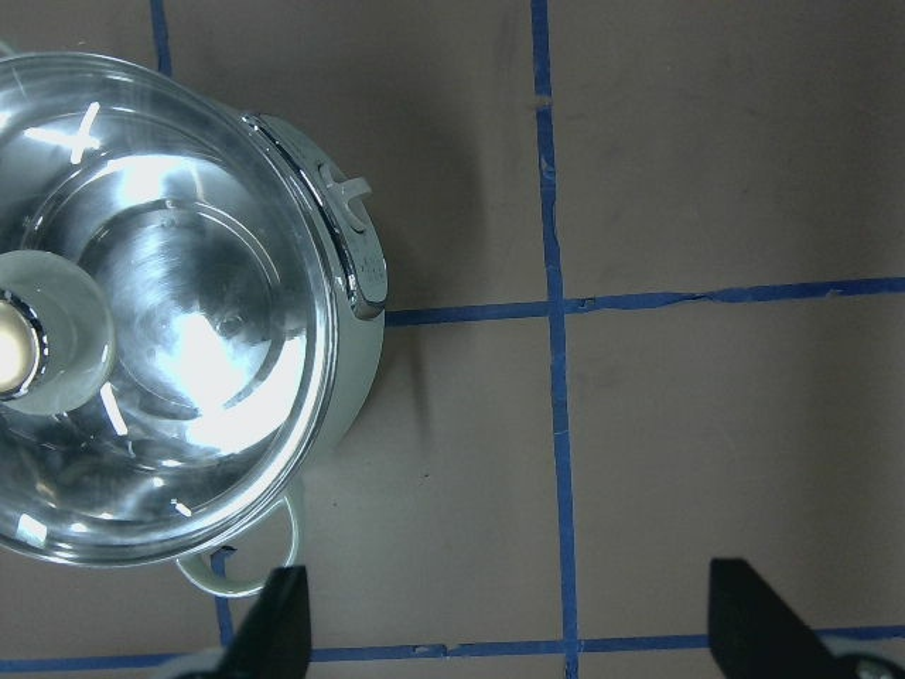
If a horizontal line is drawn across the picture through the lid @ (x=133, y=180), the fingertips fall below it.
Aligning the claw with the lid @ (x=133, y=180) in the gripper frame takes 18.9 cm to the left and 12.2 cm up.
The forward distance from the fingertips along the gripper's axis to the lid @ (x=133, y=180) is 21.5 cm.
